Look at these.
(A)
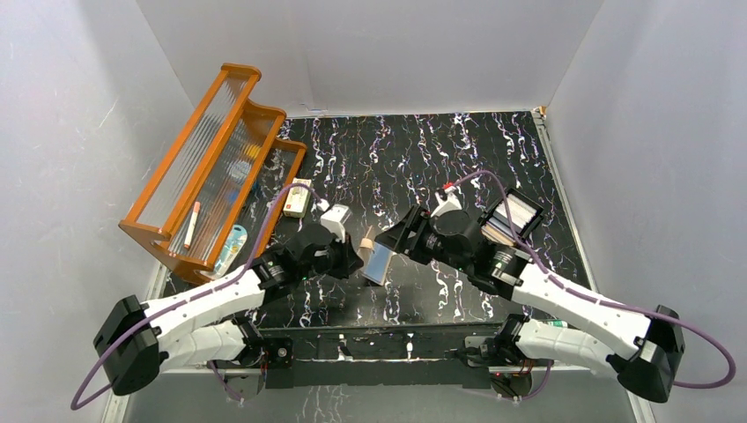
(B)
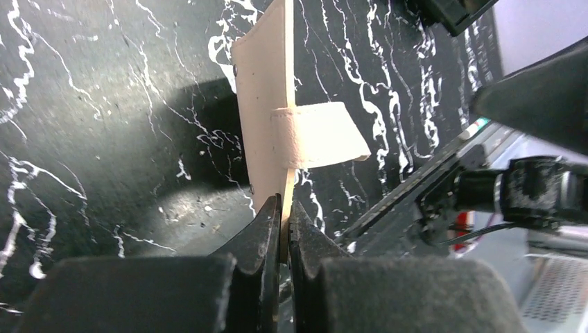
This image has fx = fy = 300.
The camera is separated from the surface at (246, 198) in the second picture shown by 24.9 centimeters.
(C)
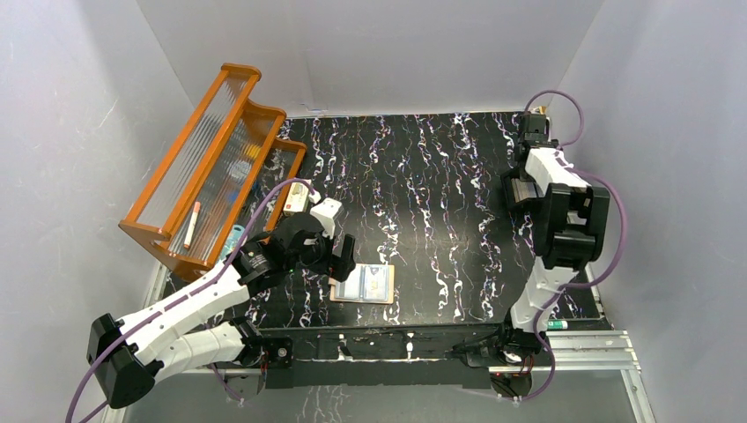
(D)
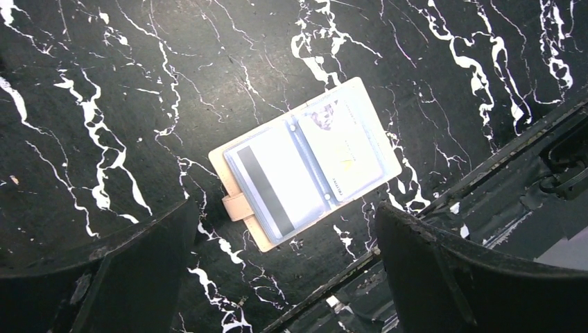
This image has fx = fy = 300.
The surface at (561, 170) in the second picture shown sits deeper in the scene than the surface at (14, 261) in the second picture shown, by 16.3 centimeters.
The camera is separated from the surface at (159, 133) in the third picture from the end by 20.9 centimeters.
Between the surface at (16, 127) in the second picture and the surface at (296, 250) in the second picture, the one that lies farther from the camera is the surface at (16, 127) in the second picture.
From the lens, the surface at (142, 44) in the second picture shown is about 20.2 centimeters away.
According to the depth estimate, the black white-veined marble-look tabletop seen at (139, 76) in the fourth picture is 24.8 centimeters from the camera.
